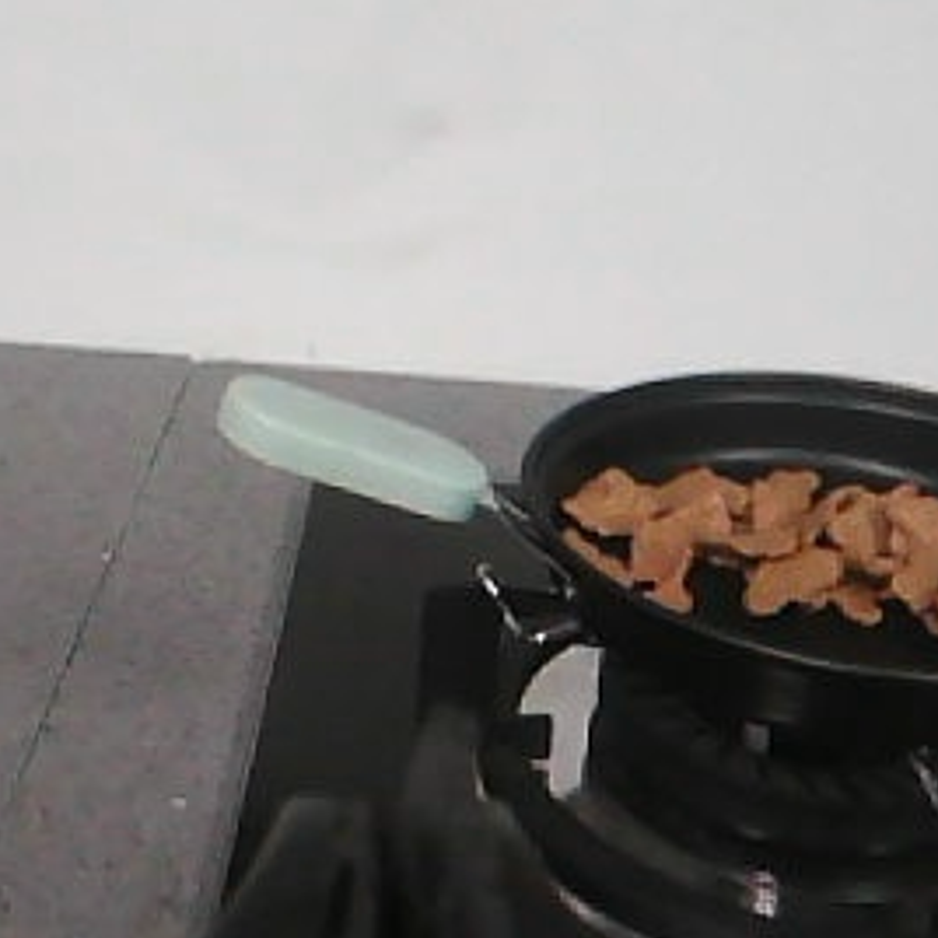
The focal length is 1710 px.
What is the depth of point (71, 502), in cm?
59.7
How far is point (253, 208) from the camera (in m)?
0.681
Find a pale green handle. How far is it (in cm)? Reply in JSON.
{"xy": [295, 428], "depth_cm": 38.5}
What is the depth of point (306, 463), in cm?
39.0
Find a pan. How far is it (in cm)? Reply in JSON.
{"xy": [841, 684], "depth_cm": 35.9}
